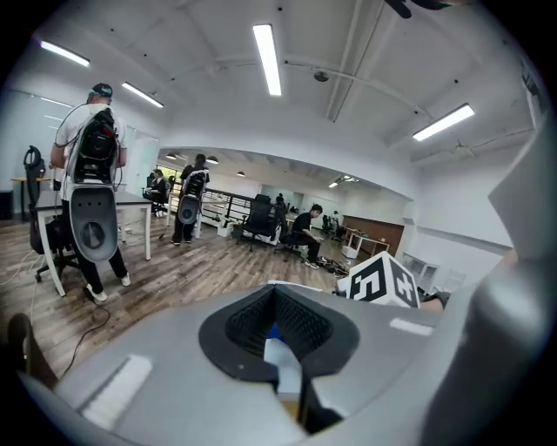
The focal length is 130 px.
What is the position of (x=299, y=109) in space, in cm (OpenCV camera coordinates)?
(64.1, -282.0, 273.0)

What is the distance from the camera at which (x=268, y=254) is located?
2612 millimetres

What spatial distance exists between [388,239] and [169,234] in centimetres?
615.4

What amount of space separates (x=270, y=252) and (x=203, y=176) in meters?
1.949

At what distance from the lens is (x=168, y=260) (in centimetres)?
146.4

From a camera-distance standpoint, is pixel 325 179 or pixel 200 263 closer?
pixel 200 263

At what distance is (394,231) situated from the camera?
347.4 centimetres

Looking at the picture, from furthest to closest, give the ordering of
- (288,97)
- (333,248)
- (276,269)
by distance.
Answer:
(333,248)
(288,97)
(276,269)

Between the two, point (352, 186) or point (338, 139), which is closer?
point (338, 139)

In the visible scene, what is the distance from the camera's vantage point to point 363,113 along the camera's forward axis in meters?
2.207

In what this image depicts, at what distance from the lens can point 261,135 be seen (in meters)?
2.972

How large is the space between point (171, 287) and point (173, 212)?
11.714ft

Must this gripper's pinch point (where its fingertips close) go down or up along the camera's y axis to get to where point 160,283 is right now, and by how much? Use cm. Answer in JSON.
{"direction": "down", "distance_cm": 61.5}

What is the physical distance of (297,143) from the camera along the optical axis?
2892 millimetres

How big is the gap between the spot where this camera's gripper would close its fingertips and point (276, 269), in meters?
2.123

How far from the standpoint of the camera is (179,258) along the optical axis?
5.255 feet

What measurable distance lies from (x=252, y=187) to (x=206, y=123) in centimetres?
290.7

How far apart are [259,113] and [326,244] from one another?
482.9 centimetres

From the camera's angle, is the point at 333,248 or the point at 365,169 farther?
the point at 333,248

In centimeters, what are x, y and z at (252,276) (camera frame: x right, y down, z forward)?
(-30.4, 78.8, 172.9)

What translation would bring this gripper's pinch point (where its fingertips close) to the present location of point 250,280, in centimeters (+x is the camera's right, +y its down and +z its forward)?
(-33.3, 74.6, 153.0)

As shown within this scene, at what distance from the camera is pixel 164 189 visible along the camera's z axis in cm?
309.7

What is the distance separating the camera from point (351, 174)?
2.808m

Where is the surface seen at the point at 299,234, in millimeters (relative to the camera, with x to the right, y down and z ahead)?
(501, 295, 2576)

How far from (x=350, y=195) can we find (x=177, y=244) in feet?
19.008

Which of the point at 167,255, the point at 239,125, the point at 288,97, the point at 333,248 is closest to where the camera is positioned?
the point at 167,255

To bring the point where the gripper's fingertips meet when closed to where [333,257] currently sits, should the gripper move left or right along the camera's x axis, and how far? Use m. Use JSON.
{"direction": "right", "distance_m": 1.636}
